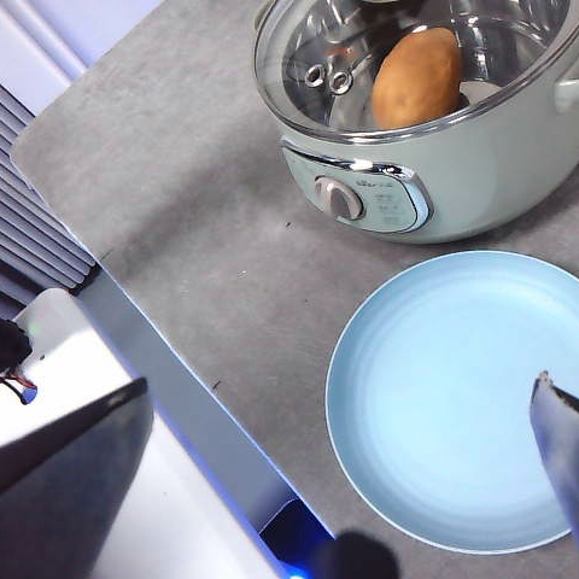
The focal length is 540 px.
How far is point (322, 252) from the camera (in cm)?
47.4
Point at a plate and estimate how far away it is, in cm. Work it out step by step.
Position in the image: (485, 399)
Endpoints: (389, 523), (568, 273)
Apparent size = √((568 − 389)² + (523 − 273)²) = 307 px
True size ≈ 20.0 cm
Depth = focal length × true size / apparent size = 540 × 20.0 / 307 = 35.2 cm
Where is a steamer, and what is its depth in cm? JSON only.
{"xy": [455, 134], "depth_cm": 32.2}
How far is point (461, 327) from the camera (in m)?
0.39
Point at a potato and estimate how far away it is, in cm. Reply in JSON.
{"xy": [417, 79], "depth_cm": 38.6}
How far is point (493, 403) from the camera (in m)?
0.36
